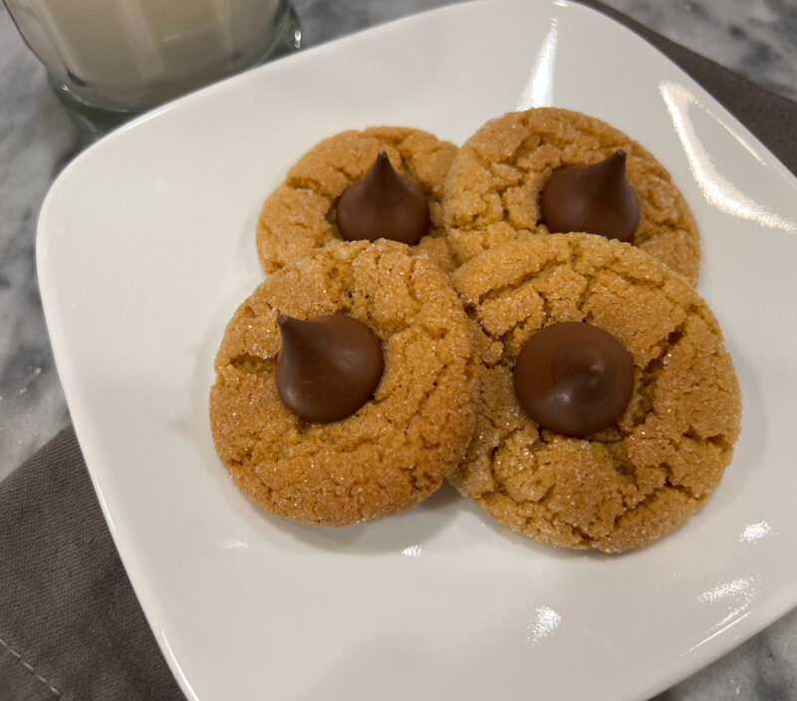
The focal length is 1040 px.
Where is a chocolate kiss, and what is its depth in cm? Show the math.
Location: (574, 378)
Opposite edges: (515, 366), (632, 389)
Apparent size = sqrt((632 - 515)^2 + (389 - 366)^2) = 119 px
Actual size: about 2.2 cm
Depth = focal length * actual size / apparent size = 1040 * 2.2 / 119 = 19.2 cm
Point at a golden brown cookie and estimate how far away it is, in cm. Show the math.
Location: (653, 422)
Opposite edges: (560, 234), (629, 548)
Apparent size = sqrt((629 - 560)^2 + (548 - 234)^2) = 321 px
Actual size: about 6.2 cm
Depth = focal length * actual size / apparent size = 1040 * 6.2 / 321 = 20.1 cm
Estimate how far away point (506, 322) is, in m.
0.20
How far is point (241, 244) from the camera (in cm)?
23.2
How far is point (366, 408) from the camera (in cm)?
19.7
